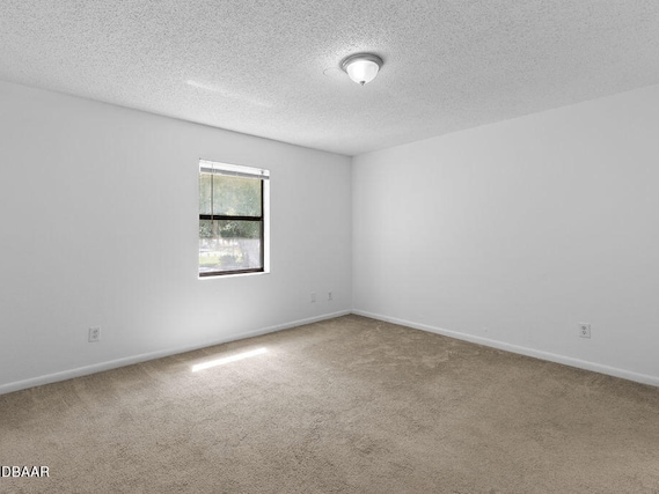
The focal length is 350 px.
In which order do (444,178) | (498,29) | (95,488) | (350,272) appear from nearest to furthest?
(95,488)
(498,29)
(444,178)
(350,272)

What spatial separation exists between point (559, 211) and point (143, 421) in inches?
154

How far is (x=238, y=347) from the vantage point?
12.4ft

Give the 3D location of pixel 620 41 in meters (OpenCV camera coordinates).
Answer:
(1.81, -1.29, 2.22)

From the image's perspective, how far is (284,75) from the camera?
265 centimetres

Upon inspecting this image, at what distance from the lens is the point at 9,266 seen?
2.67 meters

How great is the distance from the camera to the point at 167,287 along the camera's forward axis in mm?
3503

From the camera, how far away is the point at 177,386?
2.79m

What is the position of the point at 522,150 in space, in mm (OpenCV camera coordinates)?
(1986, -989, 3628)

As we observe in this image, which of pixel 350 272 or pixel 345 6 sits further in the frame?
pixel 350 272

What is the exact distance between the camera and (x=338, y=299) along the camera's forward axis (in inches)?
206

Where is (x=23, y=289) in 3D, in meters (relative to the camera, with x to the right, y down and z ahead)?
(-2.44, 0.34, 2.73)

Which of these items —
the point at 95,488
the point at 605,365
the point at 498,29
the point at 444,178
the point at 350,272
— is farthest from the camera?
the point at 350,272

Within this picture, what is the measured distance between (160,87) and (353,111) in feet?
5.67

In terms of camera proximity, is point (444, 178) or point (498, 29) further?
point (444, 178)

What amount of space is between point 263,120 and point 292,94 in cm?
77

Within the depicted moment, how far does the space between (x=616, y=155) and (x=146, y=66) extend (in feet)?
12.7

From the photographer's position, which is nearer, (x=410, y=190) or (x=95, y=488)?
(x=95, y=488)

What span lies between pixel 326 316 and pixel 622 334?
3.26 metres

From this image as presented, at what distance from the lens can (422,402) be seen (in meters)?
2.57

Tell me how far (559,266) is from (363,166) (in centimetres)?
287

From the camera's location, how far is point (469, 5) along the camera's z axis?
185cm

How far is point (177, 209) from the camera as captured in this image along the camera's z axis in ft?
11.7
